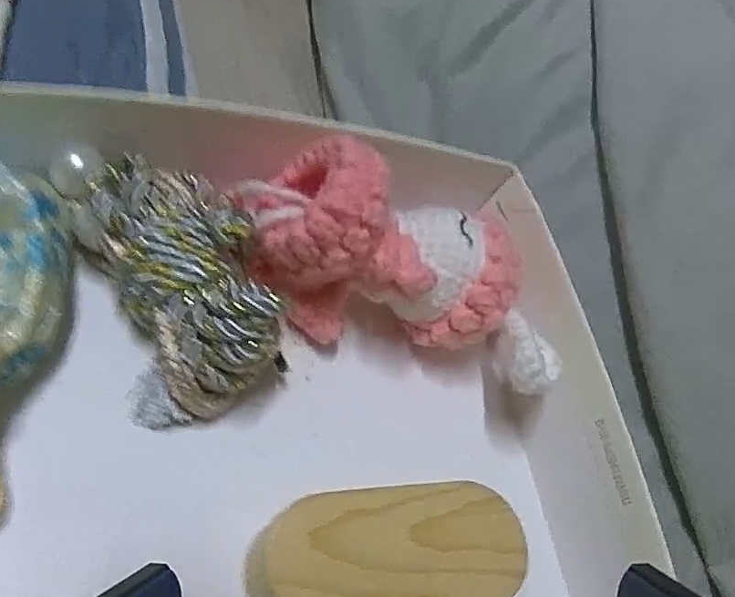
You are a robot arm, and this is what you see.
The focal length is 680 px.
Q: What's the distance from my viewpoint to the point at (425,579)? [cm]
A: about 18.7 centimeters
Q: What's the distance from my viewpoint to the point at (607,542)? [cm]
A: about 22.5 centimeters
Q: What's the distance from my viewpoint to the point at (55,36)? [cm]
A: about 26.5 centimeters
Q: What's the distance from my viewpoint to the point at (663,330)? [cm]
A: about 24.2 centimeters
